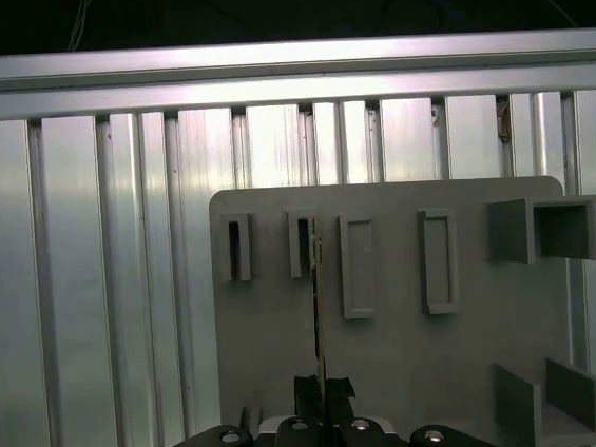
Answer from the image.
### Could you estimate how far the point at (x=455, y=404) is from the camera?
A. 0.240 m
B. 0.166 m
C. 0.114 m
A.

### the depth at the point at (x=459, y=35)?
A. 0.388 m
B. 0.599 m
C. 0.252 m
C.

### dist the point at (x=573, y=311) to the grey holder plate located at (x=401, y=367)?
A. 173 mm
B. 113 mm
B.

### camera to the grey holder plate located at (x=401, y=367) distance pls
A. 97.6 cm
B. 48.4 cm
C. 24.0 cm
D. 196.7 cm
C.

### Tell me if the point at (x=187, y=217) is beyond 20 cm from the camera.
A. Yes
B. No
A.

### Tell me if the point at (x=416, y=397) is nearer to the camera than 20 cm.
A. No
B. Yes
A.

